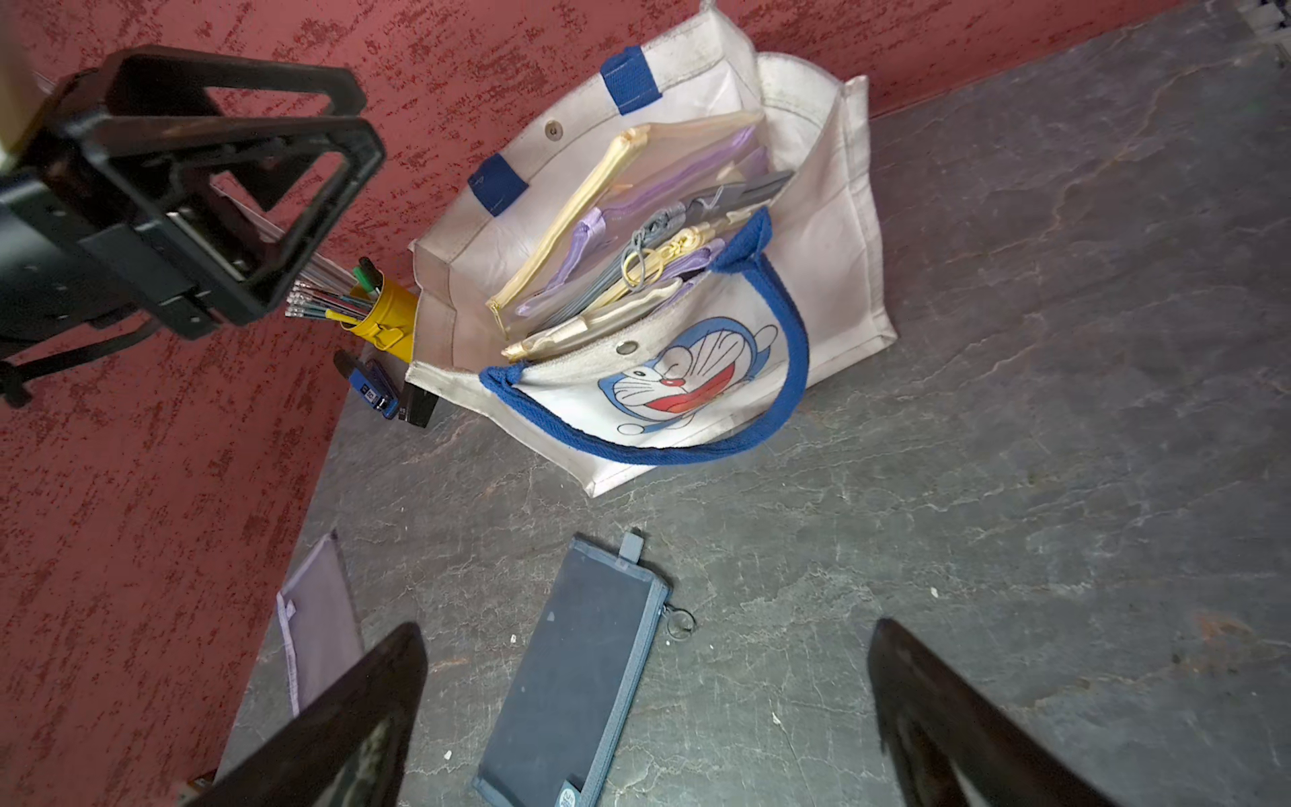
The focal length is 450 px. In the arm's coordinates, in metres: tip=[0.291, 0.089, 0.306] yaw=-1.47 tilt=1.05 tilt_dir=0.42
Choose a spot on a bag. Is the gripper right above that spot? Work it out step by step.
Bag: pixel (629, 405)
Where the gripper would land: (836, 662)
Error right in the image: about -0.100 m
Error up in the image: about 0.158 m
Image right, in the arm's axes = (cos(yaw), sin(yaw)) = (cos(-1.47), sin(-1.47)) = (0.101, -0.995)
Image up, in the arm's axes = (-sin(yaw), cos(yaw)) = (0.995, 0.101)
Move = error right * image right + error up * image up = -0.100 * (0.101, -0.995) + 0.158 * (0.995, 0.101) = (0.147, 0.115) m
Target = tip + move = (0.291, 0.089) + (0.147, 0.115) = (0.438, 0.204) m
Distance to move = sqrt(0.147^2 + 0.115^2) = 0.187 m
Lined up (within 0.02 m)? 0.187 >= 0.02, so no
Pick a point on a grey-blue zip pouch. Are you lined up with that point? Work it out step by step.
Grey-blue zip pouch: pixel (553, 741)
Where the gripper would land: (836, 662)
Error right in the image: about -0.244 m
Error up in the image: about -0.058 m
Image right, in the arm's axes = (cos(yaw), sin(yaw)) = (cos(-1.47), sin(-1.47)) = (0.101, -0.995)
Image up, in the arm's axes = (-sin(yaw), cos(yaw)) = (0.995, 0.101)
Move = error right * image right + error up * image up = -0.244 * (0.101, -0.995) + (-0.058) * (0.995, 0.101) = (-0.082, 0.237) m
Target = tip + move = (0.291, 0.089) + (-0.082, 0.237) = (0.209, 0.326) m
Distance to move = sqrt((-0.082)^2 + 0.237^2) = 0.251 m
Lined up (within 0.02 m)? 0.251 >= 0.02, so no
